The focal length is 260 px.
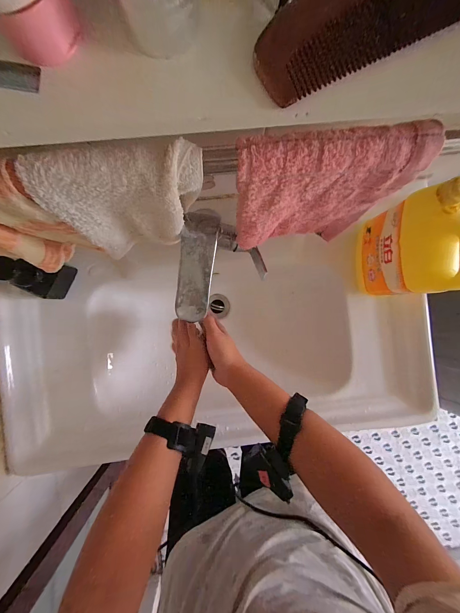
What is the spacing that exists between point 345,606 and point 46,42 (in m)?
0.588

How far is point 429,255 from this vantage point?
353mm

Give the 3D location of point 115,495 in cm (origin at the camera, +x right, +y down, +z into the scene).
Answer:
(-14.1, 23.1, 31.8)

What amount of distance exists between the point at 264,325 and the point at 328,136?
1.475 feet

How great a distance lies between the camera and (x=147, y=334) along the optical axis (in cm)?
59.4

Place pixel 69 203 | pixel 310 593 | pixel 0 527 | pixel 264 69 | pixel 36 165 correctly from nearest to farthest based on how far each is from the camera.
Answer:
pixel 264 69, pixel 36 165, pixel 69 203, pixel 310 593, pixel 0 527

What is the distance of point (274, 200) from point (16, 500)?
663 mm

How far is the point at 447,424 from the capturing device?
120.1cm

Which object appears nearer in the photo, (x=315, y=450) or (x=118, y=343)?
(x=315, y=450)

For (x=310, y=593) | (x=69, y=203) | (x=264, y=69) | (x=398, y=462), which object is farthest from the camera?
(x=398, y=462)

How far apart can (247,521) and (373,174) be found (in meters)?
0.550

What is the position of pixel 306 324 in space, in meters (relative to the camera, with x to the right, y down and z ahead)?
(0.168, 0.040, 0.573)

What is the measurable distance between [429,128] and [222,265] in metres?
0.460

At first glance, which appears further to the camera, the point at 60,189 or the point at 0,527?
the point at 0,527

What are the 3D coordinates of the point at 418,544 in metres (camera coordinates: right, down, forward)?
(0.191, 0.241, 0.263)

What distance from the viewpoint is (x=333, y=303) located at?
0.543 meters

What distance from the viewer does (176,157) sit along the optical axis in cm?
19.7

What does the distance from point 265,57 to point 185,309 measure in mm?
225

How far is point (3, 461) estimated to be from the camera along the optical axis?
0.460 meters

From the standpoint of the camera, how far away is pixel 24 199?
20.7 cm

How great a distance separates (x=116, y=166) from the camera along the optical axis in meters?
0.198

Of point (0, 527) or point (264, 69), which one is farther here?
point (0, 527)

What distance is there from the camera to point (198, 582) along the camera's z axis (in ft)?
1.295
